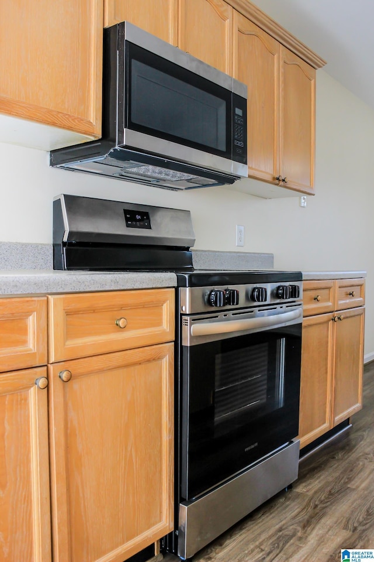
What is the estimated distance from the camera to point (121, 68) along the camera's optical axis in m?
1.45

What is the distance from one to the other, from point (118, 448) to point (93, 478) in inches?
4.1

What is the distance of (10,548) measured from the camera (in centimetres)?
105

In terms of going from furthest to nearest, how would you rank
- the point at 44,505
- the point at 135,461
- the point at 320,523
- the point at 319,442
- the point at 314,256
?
1. the point at 314,256
2. the point at 319,442
3. the point at 320,523
4. the point at 135,461
5. the point at 44,505

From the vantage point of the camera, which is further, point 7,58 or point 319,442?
point 319,442

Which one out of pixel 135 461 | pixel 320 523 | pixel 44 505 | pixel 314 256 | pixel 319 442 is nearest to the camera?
pixel 44 505

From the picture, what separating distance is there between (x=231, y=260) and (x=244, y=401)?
100 centimetres

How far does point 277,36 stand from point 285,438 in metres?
1.96

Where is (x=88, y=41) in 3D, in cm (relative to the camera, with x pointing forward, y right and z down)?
(142, -32, -76)

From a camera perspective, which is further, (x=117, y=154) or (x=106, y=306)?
(x=117, y=154)

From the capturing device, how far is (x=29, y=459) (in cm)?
108

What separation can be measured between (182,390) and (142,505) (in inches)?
14.3

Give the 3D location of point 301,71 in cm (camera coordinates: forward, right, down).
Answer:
(248, 64, -117)

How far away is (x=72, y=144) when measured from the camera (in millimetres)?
1553

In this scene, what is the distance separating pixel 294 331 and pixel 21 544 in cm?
131

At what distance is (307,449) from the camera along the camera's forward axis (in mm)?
2279

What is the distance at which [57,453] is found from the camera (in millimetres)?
1128

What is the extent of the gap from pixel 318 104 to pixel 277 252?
50.5 inches

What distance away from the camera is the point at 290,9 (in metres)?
2.52

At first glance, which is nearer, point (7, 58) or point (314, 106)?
point (7, 58)

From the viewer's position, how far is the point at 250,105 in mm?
2123

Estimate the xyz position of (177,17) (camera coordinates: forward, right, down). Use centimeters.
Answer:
(171, -4, -102)

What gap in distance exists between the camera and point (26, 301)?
3.46ft
